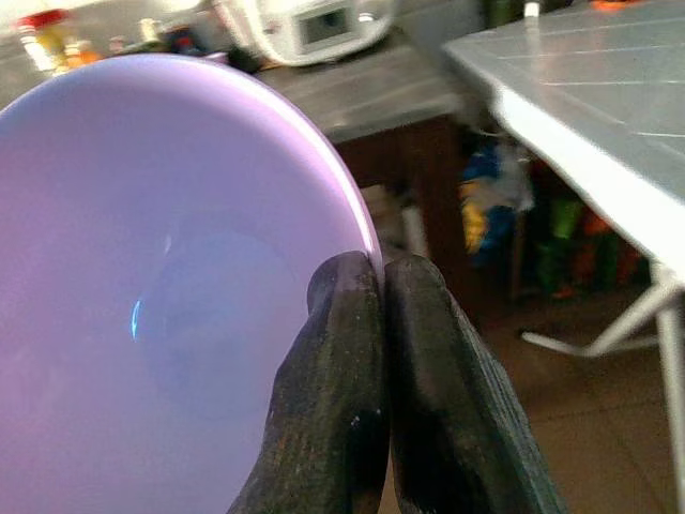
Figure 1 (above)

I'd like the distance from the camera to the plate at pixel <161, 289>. 15.2 cm.
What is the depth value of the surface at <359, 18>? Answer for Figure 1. 81.6 cm.
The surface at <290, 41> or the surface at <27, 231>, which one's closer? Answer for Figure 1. The surface at <27, 231>.
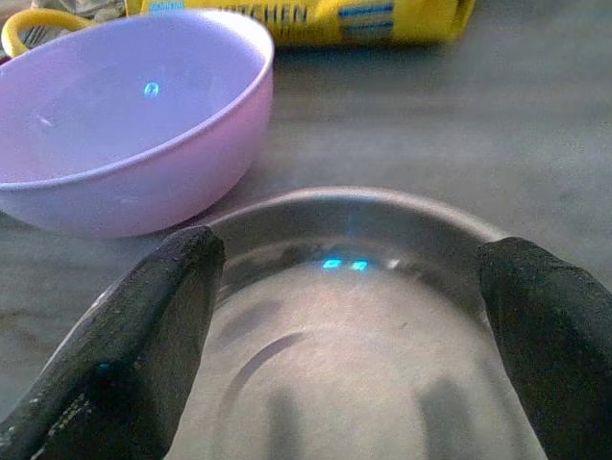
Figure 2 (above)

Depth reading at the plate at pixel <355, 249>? 14.8 cm.
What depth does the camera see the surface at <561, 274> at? 7.3 cm.
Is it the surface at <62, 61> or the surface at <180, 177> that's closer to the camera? The surface at <180, 177>.
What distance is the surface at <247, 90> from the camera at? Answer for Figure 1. 10.4 cm.
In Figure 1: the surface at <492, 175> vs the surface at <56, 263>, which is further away The surface at <492, 175>.
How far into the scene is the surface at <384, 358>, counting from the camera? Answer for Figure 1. 6.7 cm.
